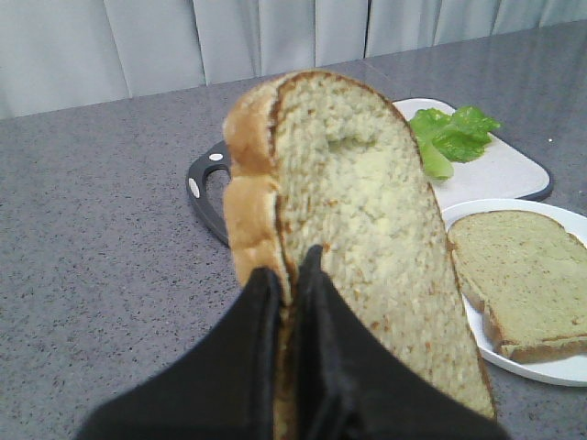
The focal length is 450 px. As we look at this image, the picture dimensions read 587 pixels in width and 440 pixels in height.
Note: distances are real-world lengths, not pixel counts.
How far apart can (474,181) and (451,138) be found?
0.064 meters

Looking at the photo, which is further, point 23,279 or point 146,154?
point 146,154

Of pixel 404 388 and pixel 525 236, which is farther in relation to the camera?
pixel 525 236

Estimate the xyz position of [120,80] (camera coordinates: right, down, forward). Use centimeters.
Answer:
(-25.4, -17.5, 66.1)

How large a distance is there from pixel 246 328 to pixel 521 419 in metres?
0.262

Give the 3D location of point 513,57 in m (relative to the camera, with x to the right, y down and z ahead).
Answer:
(0.365, -0.238, 0.757)

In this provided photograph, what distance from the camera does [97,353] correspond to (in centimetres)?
32.5

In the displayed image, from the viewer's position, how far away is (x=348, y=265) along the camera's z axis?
14.0cm

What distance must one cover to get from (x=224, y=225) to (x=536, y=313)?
0.849ft

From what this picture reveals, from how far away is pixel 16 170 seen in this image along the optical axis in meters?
0.526

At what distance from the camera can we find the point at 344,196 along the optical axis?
0.482 ft

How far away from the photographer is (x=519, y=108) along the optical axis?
60.9cm

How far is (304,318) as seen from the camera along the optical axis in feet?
0.338

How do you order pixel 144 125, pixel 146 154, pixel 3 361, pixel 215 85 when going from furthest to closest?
pixel 215 85 → pixel 144 125 → pixel 146 154 → pixel 3 361

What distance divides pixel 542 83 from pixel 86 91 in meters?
0.667

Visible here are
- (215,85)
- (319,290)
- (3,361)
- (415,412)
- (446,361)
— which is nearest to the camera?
(415,412)

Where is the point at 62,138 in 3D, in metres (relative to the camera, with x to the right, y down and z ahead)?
(-0.299, -0.079, 0.585)

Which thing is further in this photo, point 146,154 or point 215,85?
point 215,85

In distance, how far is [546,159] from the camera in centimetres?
50.7

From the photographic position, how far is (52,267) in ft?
1.300

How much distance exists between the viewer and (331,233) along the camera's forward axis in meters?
0.137

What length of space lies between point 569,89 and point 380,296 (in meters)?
0.652

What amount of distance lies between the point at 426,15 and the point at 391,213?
0.729 meters
